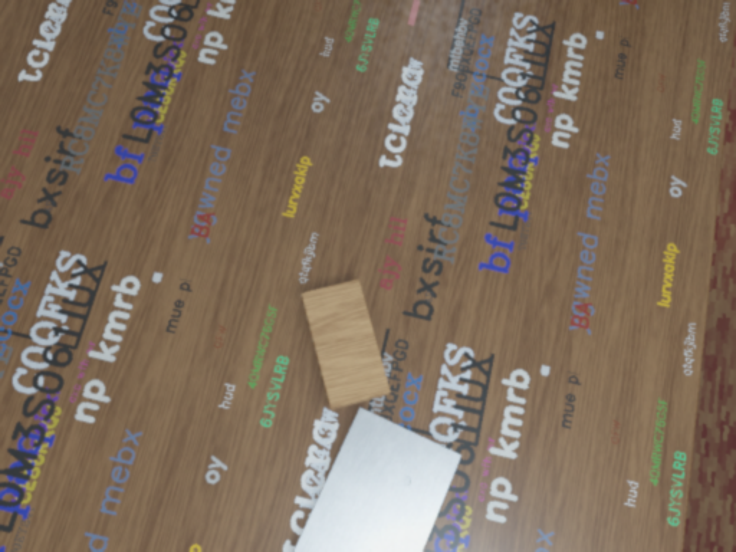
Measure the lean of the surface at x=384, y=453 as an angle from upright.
approximately 90°

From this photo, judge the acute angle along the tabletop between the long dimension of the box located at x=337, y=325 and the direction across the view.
approximately 75°

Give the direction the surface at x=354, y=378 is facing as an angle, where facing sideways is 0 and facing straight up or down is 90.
approximately 90°

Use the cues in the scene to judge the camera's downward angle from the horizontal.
approximately 73°

